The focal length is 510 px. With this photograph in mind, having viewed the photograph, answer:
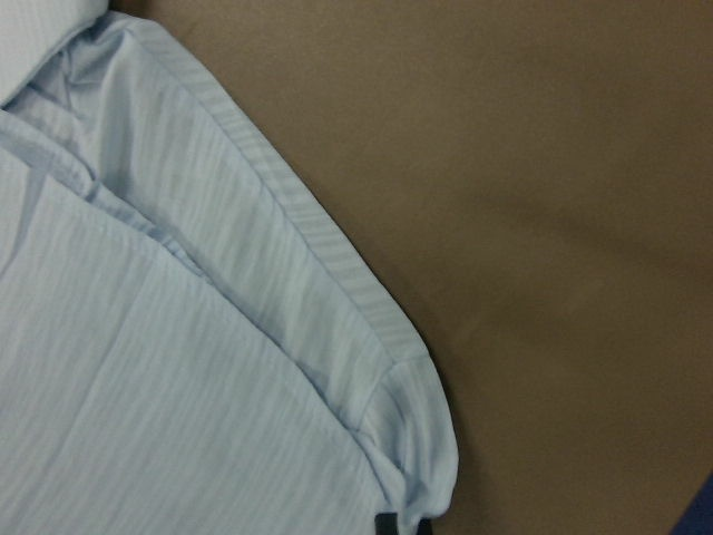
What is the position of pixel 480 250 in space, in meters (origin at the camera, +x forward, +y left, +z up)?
(0.173, -0.041, 0.005)

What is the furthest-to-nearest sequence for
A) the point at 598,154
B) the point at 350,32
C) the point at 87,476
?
the point at 87,476, the point at 350,32, the point at 598,154

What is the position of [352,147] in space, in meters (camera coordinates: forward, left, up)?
(0.184, 0.002, 0.042)

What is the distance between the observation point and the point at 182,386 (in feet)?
0.696

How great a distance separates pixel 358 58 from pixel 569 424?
0.143 metres

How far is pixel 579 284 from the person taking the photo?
0.165 m

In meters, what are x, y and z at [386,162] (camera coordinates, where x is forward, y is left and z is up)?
(0.181, -0.010, 0.036)

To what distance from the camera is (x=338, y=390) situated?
188 mm

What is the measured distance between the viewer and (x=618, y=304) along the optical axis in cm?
16.2

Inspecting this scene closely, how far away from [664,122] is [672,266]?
0.144 feet

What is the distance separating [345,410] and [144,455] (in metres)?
0.096

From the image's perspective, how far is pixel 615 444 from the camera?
165 mm

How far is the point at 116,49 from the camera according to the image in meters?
0.211

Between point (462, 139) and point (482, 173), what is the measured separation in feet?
0.043

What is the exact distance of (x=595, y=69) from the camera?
160 millimetres

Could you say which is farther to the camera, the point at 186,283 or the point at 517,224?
the point at 186,283

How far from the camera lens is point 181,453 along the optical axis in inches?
8.37

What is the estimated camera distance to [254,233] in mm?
200

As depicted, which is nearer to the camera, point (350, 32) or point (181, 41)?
point (350, 32)

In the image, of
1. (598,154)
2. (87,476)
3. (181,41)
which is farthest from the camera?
(87,476)

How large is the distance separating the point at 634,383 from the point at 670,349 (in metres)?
0.015

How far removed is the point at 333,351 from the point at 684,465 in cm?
11.8

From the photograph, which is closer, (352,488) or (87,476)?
(352,488)
